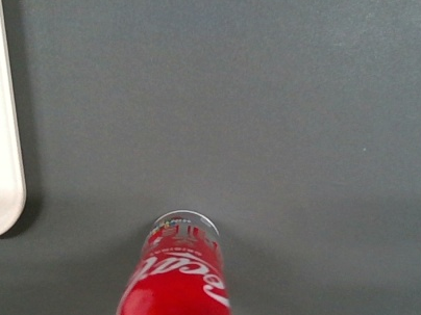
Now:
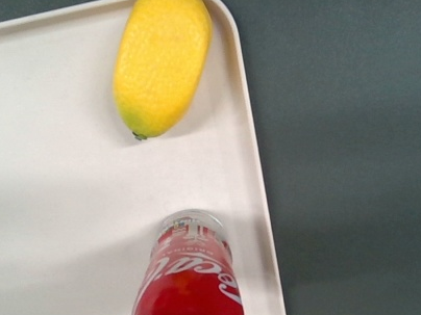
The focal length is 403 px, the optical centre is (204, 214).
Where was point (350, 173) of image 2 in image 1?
[117, 33]
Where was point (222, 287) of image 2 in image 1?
moved
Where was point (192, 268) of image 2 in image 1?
moved
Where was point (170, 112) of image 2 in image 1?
out of view
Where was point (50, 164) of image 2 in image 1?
out of view
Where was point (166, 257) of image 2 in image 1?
moved
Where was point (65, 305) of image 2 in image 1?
out of view
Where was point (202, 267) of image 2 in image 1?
moved
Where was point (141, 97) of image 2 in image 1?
out of view
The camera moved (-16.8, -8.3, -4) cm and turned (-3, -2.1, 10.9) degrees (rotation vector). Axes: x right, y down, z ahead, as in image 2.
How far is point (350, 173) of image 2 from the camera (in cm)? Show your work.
In image 1: (117, 33)
Lens distortion: small
Without the rotation = (117, 33) rotated by (3, 2.1, -10.9) degrees = (95, 28)
Parallax in x = 95 - 350 = -255 px
Pixels from centre = 95 - 204 = -109 px
Depth = (focal length * move right - pixels from centre * move ahead) / parallax = (403 * (-16.8) - (-109) * (-4)) / (-255) = (-6770.4 - 436) / (-255) = -7206.4 / (-255) = 28.3 cm
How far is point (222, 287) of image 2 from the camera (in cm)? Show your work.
In image 1: it moved, so can't triangulate
Depth by eye: about 17.0 cm
